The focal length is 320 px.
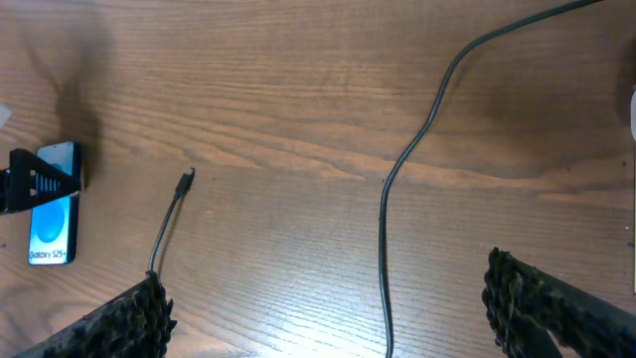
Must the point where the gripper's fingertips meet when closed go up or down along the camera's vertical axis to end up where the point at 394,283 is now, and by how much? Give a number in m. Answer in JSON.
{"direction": "down", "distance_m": 0.057}

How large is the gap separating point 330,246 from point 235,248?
0.10m

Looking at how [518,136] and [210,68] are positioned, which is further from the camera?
[210,68]

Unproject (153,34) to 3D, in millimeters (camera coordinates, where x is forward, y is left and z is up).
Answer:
(406, 205, 181)

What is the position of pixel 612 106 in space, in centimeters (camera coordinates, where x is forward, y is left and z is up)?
(24.6, -22.9, 5.4)

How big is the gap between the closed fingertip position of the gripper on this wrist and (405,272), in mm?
202

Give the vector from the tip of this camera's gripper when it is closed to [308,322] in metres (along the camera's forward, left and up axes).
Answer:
(0.200, 0.006, -0.098)

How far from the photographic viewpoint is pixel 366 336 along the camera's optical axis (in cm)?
27.8

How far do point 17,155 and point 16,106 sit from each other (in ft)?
0.70

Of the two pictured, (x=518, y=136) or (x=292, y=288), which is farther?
(x=292, y=288)

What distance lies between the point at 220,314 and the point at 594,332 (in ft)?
1.05

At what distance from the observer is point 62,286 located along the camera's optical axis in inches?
15.60

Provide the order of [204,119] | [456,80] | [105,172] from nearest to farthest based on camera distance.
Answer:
[456,80], [204,119], [105,172]

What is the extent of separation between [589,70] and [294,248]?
0.945ft

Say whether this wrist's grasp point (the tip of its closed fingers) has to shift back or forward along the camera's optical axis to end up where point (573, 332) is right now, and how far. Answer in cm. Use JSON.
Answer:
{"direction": "back", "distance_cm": 3.1}

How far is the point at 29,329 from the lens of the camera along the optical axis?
15.90 inches

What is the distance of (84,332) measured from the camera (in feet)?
0.21

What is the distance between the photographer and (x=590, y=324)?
0.06 metres

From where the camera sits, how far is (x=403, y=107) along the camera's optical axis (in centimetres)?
29.5

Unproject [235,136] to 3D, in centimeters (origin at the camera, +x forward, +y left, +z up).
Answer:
(34.6, 8.6, 4.4)

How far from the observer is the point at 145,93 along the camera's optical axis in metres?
0.40

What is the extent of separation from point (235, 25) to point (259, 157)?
0.16 meters

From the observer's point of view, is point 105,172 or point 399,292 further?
point 105,172

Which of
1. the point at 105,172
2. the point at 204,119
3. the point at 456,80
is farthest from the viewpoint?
the point at 105,172

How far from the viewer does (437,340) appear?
260 mm

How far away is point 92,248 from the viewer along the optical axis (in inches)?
15.31

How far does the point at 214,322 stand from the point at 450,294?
227 millimetres
